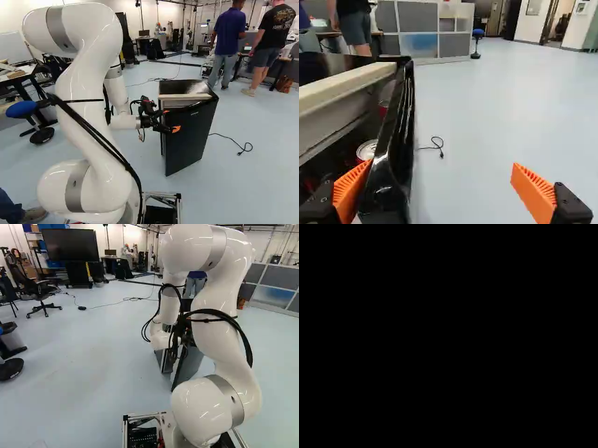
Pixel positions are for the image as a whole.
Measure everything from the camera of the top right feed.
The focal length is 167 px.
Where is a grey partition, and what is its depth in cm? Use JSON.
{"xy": [420, 27], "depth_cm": 337.6}
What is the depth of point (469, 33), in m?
3.906
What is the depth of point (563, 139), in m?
1.512
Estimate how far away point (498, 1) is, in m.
7.300
